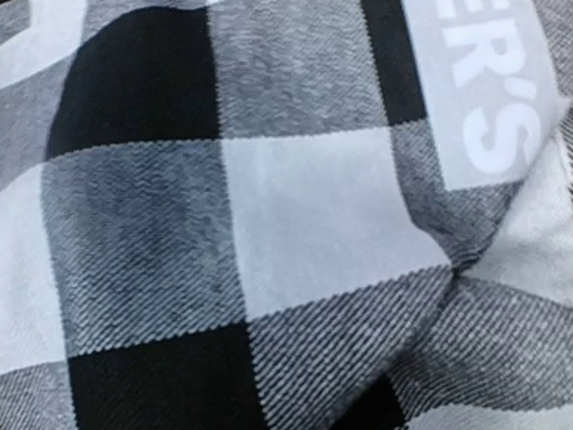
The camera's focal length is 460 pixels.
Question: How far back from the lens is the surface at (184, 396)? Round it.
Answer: roughly 9 cm

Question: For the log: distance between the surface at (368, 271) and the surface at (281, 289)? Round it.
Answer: roughly 2 cm

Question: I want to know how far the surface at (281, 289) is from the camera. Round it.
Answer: roughly 9 cm

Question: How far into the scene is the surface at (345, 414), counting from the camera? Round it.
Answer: roughly 9 cm

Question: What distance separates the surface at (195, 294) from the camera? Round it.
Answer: roughly 10 cm

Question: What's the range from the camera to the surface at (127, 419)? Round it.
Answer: roughly 9 cm

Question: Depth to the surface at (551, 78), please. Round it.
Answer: roughly 9 cm

